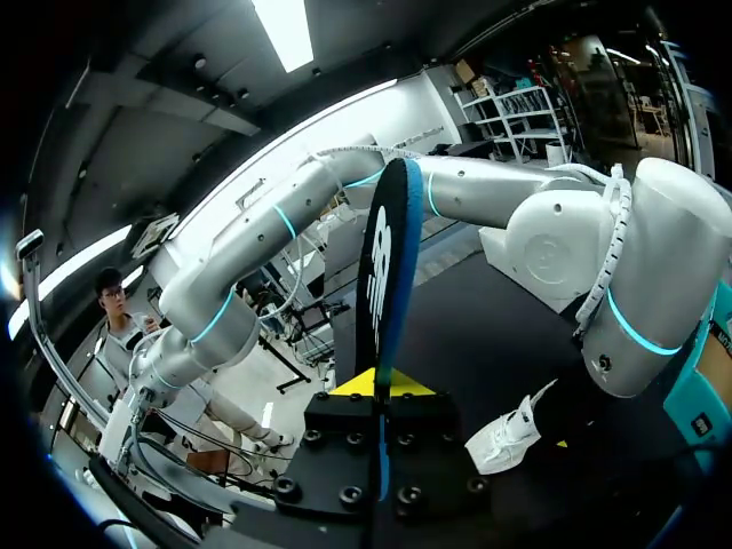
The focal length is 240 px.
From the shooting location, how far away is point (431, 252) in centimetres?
112.4

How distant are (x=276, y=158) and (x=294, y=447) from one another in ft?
14.990

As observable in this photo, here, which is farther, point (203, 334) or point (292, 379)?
point (292, 379)

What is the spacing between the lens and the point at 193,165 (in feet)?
10.942

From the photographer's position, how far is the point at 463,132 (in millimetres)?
3750

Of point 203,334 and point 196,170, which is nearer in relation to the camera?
point 203,334

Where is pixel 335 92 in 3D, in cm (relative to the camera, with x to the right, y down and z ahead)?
(-90.1, -357.0, 342.9)

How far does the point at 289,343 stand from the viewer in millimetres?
2410

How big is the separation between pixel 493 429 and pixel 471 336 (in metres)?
0.308

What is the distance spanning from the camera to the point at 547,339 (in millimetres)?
489

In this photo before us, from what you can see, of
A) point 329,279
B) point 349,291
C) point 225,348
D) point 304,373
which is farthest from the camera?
point 304,373

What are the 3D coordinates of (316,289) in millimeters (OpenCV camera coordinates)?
(-669, 85, 2329)

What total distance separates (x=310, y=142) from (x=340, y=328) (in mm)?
4178

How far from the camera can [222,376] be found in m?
2.887

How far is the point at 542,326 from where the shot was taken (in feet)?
1.716

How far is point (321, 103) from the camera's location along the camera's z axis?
3.496 metres

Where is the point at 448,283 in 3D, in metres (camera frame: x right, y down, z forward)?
(0.244, 0.006, 0.875)

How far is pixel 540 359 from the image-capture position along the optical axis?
46.2 cm

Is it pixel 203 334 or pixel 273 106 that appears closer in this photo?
pixel 203 334

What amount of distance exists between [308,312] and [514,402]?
188.3 centimetres

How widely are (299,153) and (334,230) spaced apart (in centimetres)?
253.8

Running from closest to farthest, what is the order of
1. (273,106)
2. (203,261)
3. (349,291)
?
(203,261), (349,291), (273,106)

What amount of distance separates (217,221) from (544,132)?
6197 mm
